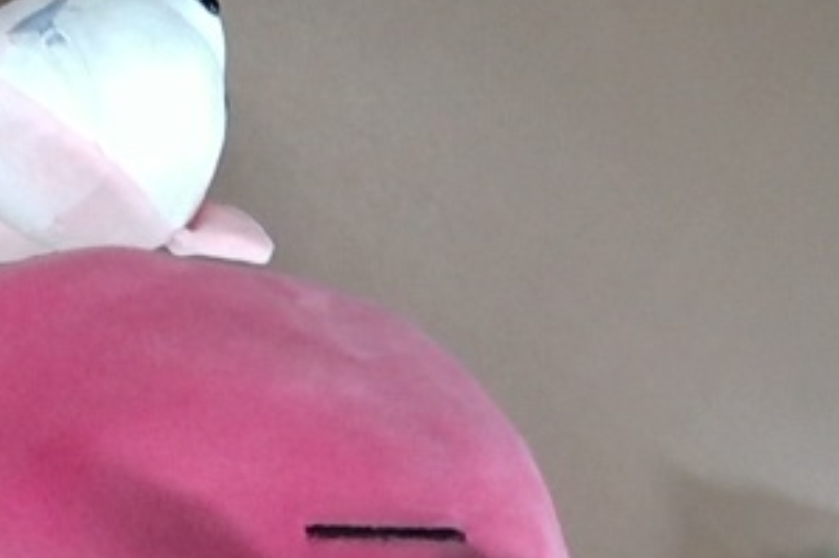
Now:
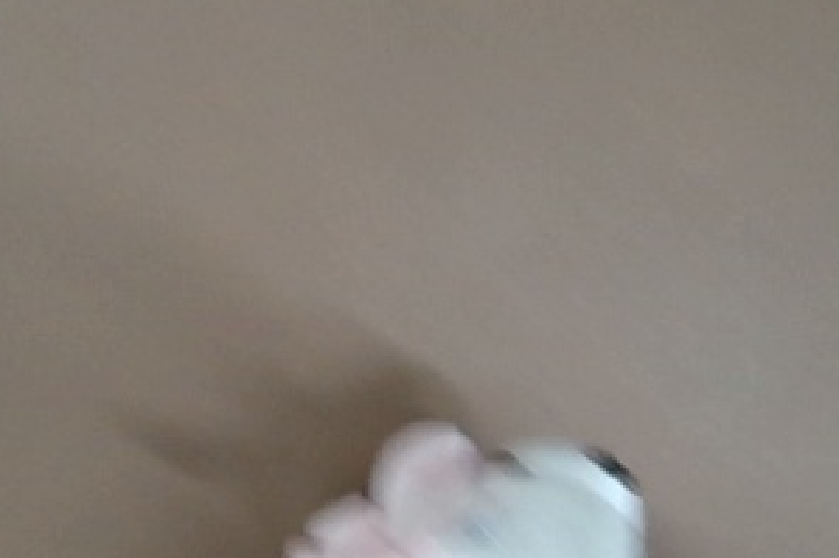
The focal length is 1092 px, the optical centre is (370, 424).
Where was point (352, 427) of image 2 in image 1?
out of view
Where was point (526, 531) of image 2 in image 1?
[101, 35]
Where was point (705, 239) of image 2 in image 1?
out of view
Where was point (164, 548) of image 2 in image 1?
out of view
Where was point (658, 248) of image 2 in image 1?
out of view
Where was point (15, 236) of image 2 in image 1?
out of view
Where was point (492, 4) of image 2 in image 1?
out of view
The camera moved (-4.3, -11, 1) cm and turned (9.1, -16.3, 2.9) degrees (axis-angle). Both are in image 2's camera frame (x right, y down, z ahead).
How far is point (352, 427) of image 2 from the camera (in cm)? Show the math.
Same point in image 1: out of view, so can't triangulate
Depth by eye ≈ 52.6 cm
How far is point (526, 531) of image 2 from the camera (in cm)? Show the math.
Same point in image 1: (101, 35)
Lens distortion: small
With the camera's turn undone = (101, 35) rotated by (-9.1, 16.3, -2.9) degrees = (408, 236)
Parallax in y = 236 - 531 = -295 px
Pixels from centre = 236 - 424 = -188 px
Depth = (focal length * move down - pixels from centre * move ahead) / parallax = (1092 * (-11) - (-188) * 1) / (-295) = (-12012 - (-188)) / (-295) = -11824 / (-295) = 40.1 cm
